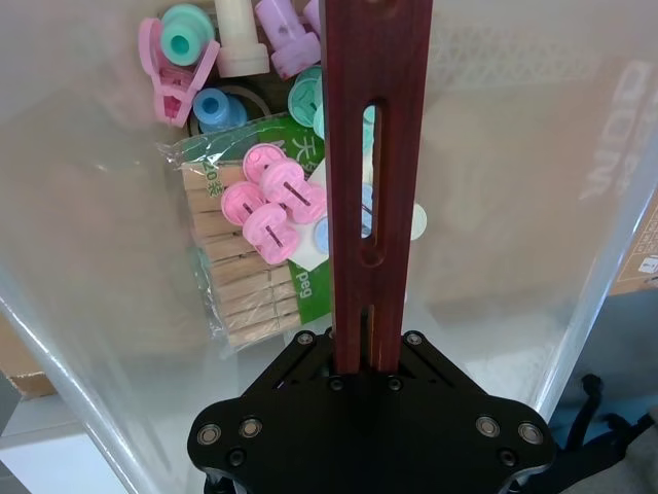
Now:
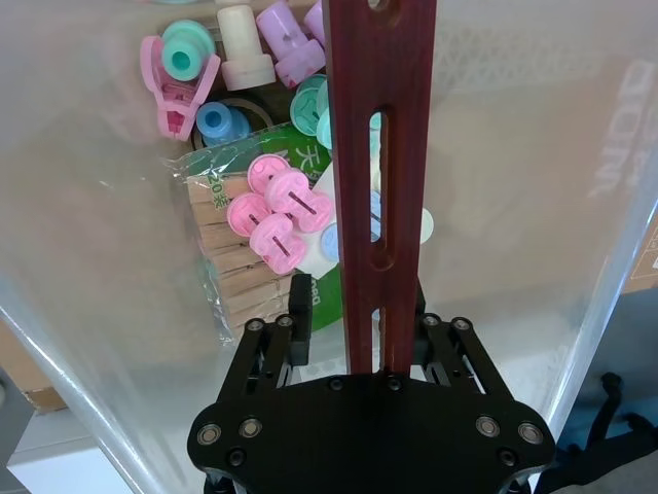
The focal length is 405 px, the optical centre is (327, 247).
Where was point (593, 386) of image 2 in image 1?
[575, 387]
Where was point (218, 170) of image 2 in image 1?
[213, 157]
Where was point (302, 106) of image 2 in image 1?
[300, 96]
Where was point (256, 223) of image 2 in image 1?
[250, 212]
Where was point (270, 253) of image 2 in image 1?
[263, 243]
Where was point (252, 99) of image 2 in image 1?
[250, 87]
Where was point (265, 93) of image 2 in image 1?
[263, 82]
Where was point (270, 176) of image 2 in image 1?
[266, 165]
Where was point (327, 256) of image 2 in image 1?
[319, 248]
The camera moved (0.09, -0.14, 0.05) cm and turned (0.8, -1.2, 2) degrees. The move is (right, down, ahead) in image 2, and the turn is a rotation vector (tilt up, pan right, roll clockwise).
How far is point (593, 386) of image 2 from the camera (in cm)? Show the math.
In image 1: (575, 387)
Lens distortion: small
Without the rotation = (575, 387) rotated by (-0.8, 1.2, -2) degrees = (593, 386)
Shift in x = 593 - 593 = 0 px, too small to triangulate
Depth by eye ~ 152.0 cm
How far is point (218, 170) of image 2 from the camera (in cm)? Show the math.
In image 1: (213, 157)
Lens distortion: small
Without the rotation = (213, 157) rotated by (-0.8, 1.2, -2) degrees = (219, 167)
Shift in y = 167 - 170 = -3 px, too small to triangulate
Depth by eye ~ 22.0 cm
